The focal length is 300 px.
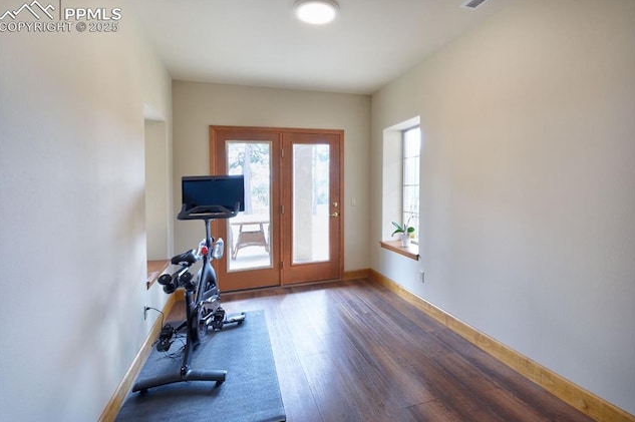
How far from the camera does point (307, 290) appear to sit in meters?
3.89

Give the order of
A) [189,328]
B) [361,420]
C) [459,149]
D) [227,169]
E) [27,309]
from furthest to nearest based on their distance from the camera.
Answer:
[227,169] > [459,149] > [189,328] > [361,420] > [27,309]

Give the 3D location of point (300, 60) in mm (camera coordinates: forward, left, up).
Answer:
(3053, 175, 1535)

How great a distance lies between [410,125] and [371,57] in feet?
3.40

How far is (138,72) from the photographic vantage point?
2306mm

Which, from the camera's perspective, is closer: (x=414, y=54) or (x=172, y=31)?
(x=172, y=31)

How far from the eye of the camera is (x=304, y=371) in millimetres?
2190

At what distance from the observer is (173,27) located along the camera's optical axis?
2.41 metres

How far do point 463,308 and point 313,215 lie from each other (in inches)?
84.1

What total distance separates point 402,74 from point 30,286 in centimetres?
361

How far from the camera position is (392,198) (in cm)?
404

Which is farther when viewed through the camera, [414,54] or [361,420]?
[414,54]

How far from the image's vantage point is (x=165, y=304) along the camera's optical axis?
10.3ft

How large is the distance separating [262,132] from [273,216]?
1076 mm

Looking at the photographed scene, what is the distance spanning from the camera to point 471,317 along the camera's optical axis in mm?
2579

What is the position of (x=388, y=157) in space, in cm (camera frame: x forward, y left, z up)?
(397, -94, 70)

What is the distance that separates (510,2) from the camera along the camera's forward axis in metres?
2.11

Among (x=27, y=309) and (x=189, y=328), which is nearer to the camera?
(x=27, y=309)

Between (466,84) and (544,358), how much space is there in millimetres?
2145

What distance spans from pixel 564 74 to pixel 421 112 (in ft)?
4.62

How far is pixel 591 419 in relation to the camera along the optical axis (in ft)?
5.61

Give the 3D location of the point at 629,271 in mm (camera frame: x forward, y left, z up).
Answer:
(1570, -1629, -314)

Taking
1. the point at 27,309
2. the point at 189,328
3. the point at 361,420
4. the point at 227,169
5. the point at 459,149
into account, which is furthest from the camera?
the point at 227,169
